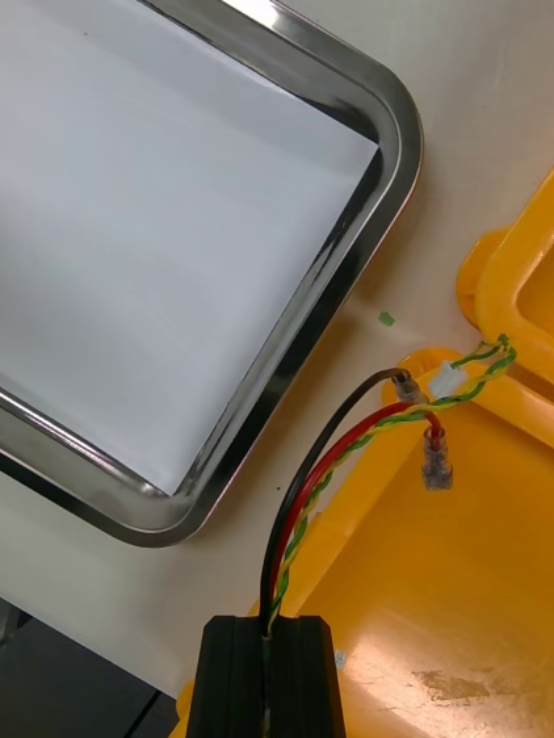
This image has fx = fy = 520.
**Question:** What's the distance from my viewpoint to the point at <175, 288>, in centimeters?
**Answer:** 26.7

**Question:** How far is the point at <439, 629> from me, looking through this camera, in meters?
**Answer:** 0.299

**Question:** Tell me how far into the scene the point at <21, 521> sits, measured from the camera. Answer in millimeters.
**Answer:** 315

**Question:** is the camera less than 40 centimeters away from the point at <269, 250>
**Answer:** Yes

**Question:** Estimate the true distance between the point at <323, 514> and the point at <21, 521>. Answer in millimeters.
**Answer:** 205

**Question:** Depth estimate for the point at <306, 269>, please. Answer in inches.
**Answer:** 10.2

